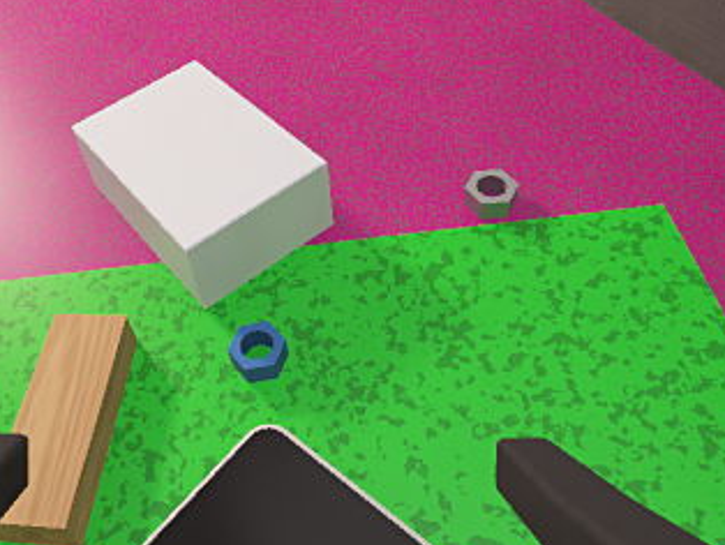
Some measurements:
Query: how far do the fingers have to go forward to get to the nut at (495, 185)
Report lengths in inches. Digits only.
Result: 7.8
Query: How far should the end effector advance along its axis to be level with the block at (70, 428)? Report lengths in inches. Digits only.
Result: 5.0
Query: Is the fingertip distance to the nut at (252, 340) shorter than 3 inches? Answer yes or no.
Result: No.
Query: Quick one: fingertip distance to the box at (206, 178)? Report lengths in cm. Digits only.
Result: 18.4
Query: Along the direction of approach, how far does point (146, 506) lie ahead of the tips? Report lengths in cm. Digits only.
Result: 12.3
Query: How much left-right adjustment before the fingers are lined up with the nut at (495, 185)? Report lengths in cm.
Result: 10.1 right
